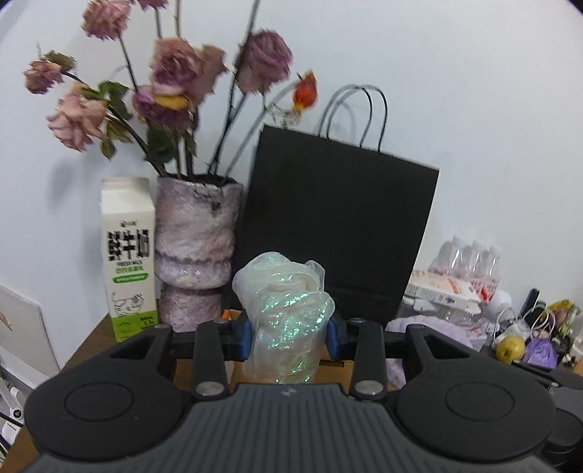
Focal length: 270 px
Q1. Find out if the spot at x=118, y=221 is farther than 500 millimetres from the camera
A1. no

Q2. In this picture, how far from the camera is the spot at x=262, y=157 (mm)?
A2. 331

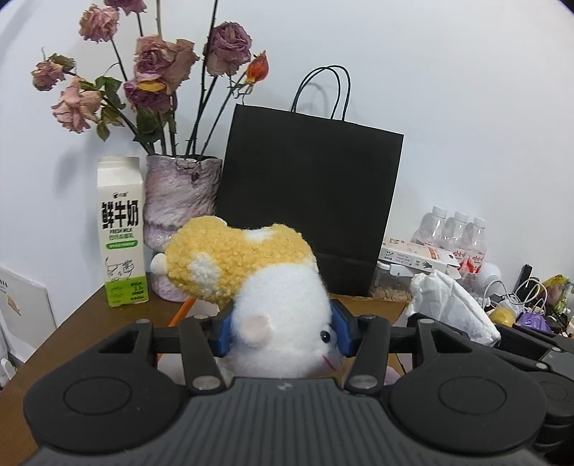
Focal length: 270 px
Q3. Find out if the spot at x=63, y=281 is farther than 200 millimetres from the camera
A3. yes

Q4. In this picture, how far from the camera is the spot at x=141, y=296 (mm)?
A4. 391

